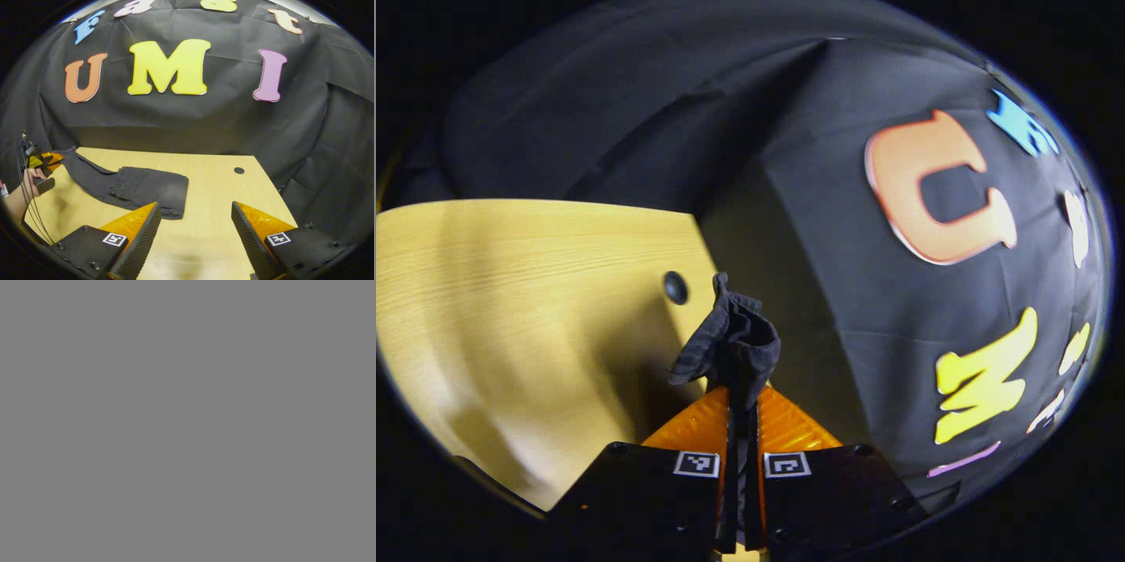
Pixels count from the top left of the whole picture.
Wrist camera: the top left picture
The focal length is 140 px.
deeper of the table near (213, 197) and the spot at (244, 168):
The spot at (244, 168).
nearer to lens (the jeans near (125, 186) / the spot at (167, 218)):
The spot at (167, 218).
the spot at (313, 156) range from camera:
60.1 centimetres.
lens-to-spot at (203, 159) distance:
71.2 centimetres.
range to the spot at (260, 121):
62.8 centimetres.
depth to the spot at (217, 109):
59.6 centimetres.
the spot at (279, 105) z distance from camera:
57.5 centimetres.
